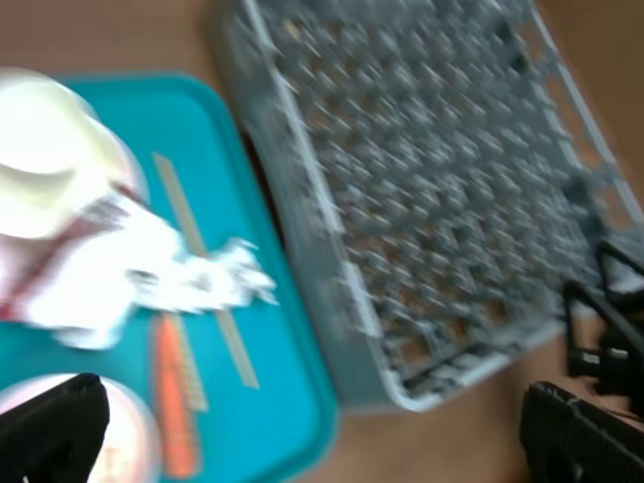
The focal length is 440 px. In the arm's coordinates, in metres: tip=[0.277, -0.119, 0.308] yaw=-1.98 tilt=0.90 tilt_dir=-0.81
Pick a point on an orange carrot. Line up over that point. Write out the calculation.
Orange carrot: at (181, 455)
Where the gripper would land: (143, 398)
Offset right in the picture ≈ 0.031 m
Offset up in the picture ≈ -0.040 m
Picture right, in the arm's axes = (cos(yaw), sin(yaw)) = (cos(-1.98), sin(-1.98)) = (-0.398, -0.917)
Picture up, in the arm's axes = (-sin(yaw), cos(yaw)) = (0.917, -0.398)
Move = offset right * picture right + offset up * picture up = 0.031 * (-0.398, -0.917) + (-0.040) * (0.917, -0.398) = (-0.049, -0.013) m
New position = tip + move = (0.277, -0.119) + (-0.049, -0.013) = (0.228, -0.132) m
Distance to move = sqrt((-0.049)^2 + (-0.013)^2) = 0.051 m
Lined up before moving (within 0.02 m)? 0.051 >= 0.02, so no
